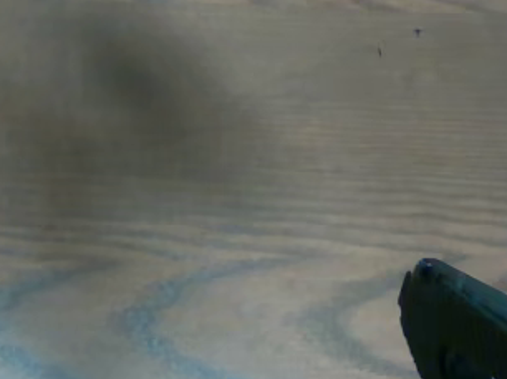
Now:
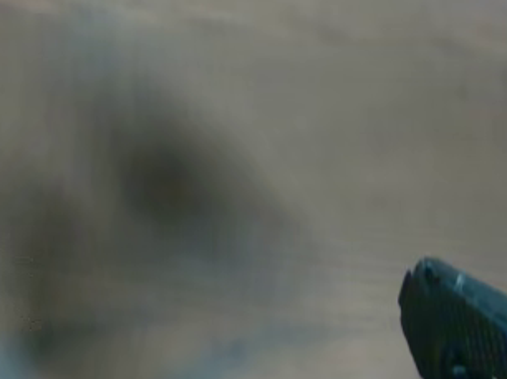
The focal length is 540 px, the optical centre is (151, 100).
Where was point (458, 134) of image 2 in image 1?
[367, 87]
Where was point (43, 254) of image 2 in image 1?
[10, 214]
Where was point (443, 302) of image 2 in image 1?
on the gripper
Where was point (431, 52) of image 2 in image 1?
[349, 12]
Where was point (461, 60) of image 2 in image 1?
[375, 18]
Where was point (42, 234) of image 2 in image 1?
[7, 198]
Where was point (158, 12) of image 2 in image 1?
out of view
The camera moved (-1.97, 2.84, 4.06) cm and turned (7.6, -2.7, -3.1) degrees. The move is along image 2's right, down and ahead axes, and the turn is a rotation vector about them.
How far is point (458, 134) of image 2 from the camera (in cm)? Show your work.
Match in image 1: (367, 87)
Lens distortion: small
With the camera's turn undone = (367, 87) rotated by (-7.6, 2.7, 3.1) degrees = (397, 172)
Shift in x = 397 - 458 = -61 px
Pixels from centre = 397 - 151 = 246 px
Depth = (focal length * move right - pixels from centre * move ahead) / shift = (540 * (-1.97) - 246 * 4.06) / (-61) = (-1063.8 - 998.76) / (-61) = -2062.56 / (-61) = 33.8 cm
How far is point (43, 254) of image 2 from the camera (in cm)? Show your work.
Match in image 1: (10, 214)
Lens distortion: small
With the camera's turn undone = (10, 214) rotated by (-7.6, 2.7, 3.1) degrees = (24, 282)
Shift in y = 282 - 254 = 28 px
Pixels from centre = 282 - 100 = 182 px
Depth = (focal length * move down - pixels from centre * move ahead) / shift = (540 * 2.84 - 182 * 4.06) / 28 = (1533.6 - 738.92) / 28 = 794.68 / 28 = 28.4 cm
